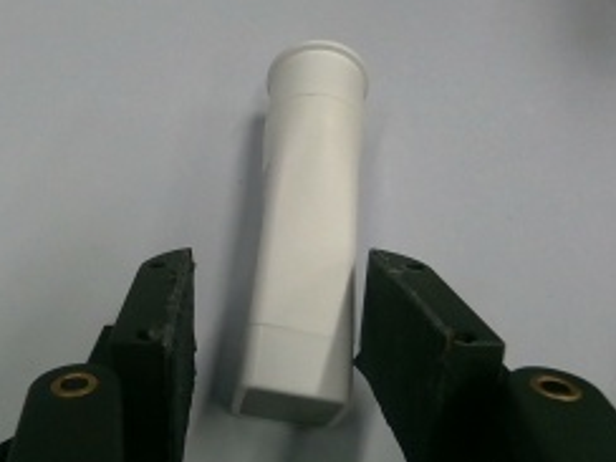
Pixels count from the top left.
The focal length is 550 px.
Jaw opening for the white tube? 19 mm.
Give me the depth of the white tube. 94 mm.
